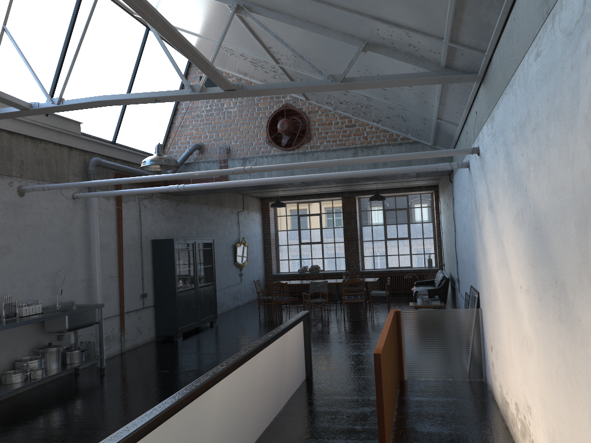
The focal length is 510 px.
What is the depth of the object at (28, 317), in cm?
751.4
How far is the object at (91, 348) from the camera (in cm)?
876.7
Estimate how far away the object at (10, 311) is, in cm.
751.2
